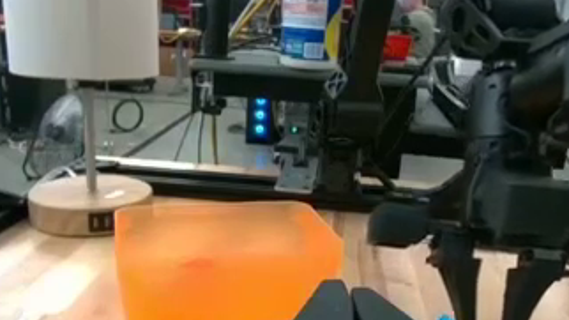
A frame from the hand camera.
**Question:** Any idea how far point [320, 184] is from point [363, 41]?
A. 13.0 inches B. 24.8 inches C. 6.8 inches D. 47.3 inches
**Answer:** C

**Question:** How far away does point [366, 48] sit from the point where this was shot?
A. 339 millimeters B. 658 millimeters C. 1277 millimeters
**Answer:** B

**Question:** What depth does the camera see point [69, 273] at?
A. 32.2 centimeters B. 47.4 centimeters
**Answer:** B

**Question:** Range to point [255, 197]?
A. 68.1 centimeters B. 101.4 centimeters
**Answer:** A

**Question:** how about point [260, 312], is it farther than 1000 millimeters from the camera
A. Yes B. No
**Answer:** B

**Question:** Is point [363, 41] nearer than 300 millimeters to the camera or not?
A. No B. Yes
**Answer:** A

